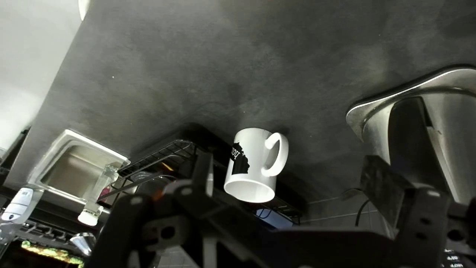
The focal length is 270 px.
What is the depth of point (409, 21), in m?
0.295
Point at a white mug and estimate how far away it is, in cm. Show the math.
Location: (256, 156)
Endpoints: (248, 202), (264, 129)
Apparent span = √((264 - 248)² + (202 - 129)²) = 75 px
Actual span ≈ 13.3 cm
Distance from the camera = focal length × actual span / apparent span = 270 × 13.3 / 75 = 47.9 cm
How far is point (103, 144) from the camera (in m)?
0.642
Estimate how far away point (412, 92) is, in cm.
35.3
